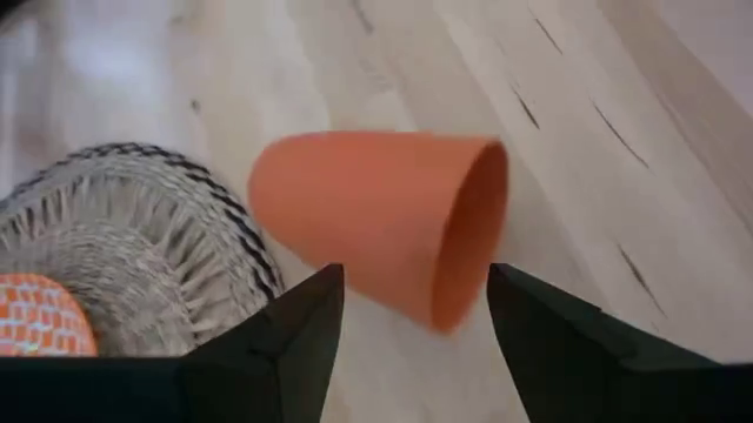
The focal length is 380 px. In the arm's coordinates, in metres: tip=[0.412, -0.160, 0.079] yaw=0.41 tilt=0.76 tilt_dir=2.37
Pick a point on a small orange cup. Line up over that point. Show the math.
Small orange cup: at (382, 223)
Going straight down, the gripper lands at: (428, 285)
Error right in the image ≈ -0.014 m
Error up in the image ≈ 0.021 m
Image right, in the arm's axes = (cos(yaw), sin(yaw)) = (cos(0.41), sin(0.41)) = (0.917, 0.399)
Image up, in the arm's axes = (-sin(yaw), cos(yaw)) = (-0.399, 0.917)
Move = error right × image right + error up × image up = -0.014 × (0.917, 0.399) + 0.021 × (-0.399, 0.917) = (-0.021, 0.014) m
New position = tip + move = (0.412, -0.160) + (-0.021, 0.014) = (0.391, -0.146) m
Length of the move = √((-0.021)² + 0.014²) = 0.025 m
Lined up before moving (within 0.02 m)? 0.025 ≥ 0.02, so no
